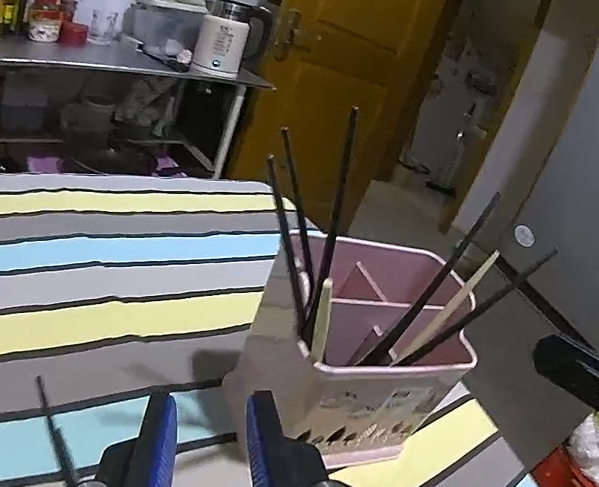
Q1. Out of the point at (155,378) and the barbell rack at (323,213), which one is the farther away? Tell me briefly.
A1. I'd need a view that shows the barbell rack, and this one doesn't.

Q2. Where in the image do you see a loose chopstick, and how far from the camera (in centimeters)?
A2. (61,453), 23.6cm

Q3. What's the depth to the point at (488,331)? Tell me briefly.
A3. Its depth is about 116.3cm.

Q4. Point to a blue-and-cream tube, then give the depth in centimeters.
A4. I can't see the blue-and-cream tube here.

